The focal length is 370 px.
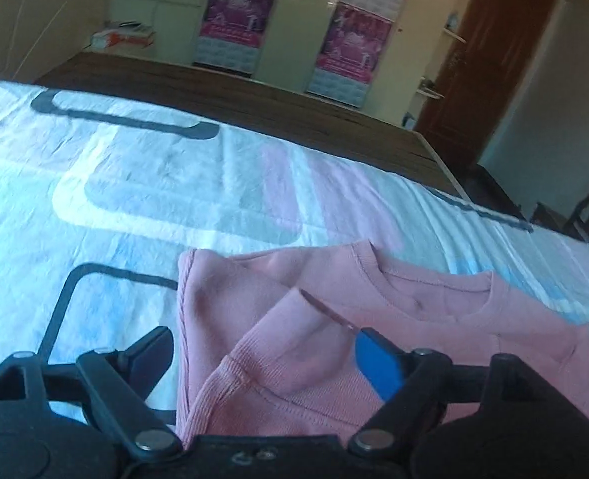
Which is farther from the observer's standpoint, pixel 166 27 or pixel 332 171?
pixel 166 27

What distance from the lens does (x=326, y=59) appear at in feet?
7.136

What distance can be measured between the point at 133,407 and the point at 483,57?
3469 mm

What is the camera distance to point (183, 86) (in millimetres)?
1466

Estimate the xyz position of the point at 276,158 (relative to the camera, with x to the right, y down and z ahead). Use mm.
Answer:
(-21, -96, 438)

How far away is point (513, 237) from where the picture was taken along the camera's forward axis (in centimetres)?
51.7

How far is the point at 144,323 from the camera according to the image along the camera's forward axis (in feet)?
0.740

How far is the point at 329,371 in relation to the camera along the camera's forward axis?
0.720 ft

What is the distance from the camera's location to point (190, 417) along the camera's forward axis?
0.174 m

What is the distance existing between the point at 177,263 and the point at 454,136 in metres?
3.409

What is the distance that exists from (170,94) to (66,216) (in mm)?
1272

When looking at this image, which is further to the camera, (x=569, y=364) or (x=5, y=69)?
(x=5, y=69)

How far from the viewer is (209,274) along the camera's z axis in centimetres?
24.8

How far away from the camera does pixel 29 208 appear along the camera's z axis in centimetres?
25.1

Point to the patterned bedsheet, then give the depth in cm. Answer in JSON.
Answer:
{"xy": [25, 206], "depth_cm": 25.1}

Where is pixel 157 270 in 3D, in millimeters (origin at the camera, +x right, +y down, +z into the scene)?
(-100, 22, 260)

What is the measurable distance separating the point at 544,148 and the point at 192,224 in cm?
331.3

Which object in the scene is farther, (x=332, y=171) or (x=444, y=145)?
(x=444, y=145)
